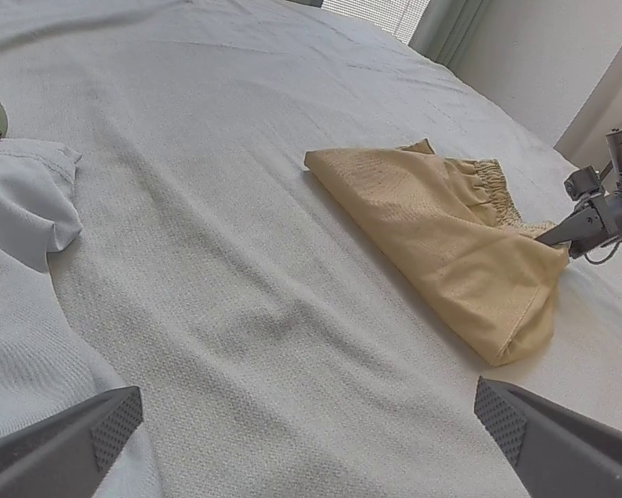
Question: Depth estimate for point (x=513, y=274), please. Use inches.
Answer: Roughly 11.5 inches

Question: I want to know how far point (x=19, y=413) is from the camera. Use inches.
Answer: Roughly 4.3 inches

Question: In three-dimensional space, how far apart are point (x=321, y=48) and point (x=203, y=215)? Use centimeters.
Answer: Roughly 64.5 centimeters

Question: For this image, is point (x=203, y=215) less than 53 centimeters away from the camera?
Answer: Yes

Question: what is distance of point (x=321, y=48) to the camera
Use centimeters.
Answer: Roughly 73.5 centimeters

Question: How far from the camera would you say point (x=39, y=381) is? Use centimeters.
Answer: Roughly 12.2 centimeters

